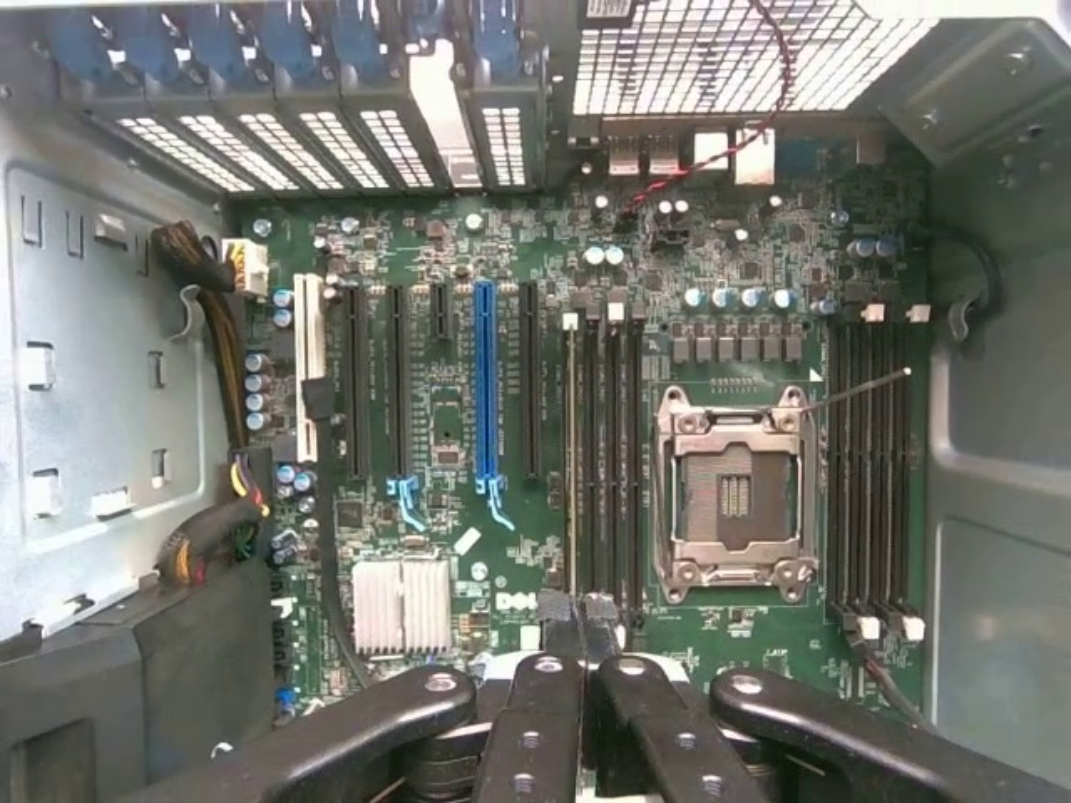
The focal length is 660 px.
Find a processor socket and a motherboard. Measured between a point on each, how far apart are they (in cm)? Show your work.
Processor socket: pixel (733, 467), depth ≈ 31.3 cm
Motherboard: pixel (581, 380), depth ≈ 31.4 cm
Difference in the image plane ≈ 8.3 cm
Depth difference = 31.4 - 31.3 = 0.1 cm
Total distance = √(difference in the image plane² + depth difference²) = √(8.3² + 0.1²) = 8.3 cm
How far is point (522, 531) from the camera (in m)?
0.319
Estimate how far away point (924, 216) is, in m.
0.311
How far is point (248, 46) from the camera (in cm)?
19.6
